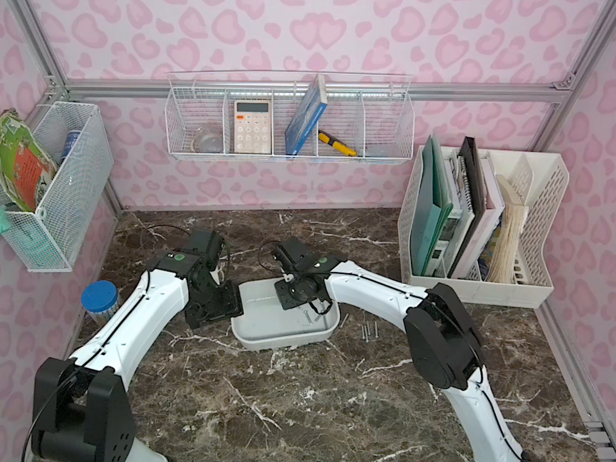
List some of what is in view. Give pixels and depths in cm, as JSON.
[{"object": "pink white book", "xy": [491, 216], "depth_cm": 81.0}, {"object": "green folder", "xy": [430, 213], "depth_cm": 81.6}, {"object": "clear round glass dish", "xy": [205, 142], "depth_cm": 95.5}, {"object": "green red snack bag", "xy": [25, 167], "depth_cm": 77.3}, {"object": "blue book", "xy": [304, 127], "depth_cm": 91.2}, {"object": "beige woven fan", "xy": [508, 243], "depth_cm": 92.7}]
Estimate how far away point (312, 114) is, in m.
0.884
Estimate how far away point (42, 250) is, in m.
0.774
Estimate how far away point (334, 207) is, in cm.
124.1
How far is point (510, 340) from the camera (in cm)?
95.5
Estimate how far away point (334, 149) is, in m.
1.008
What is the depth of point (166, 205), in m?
1.268
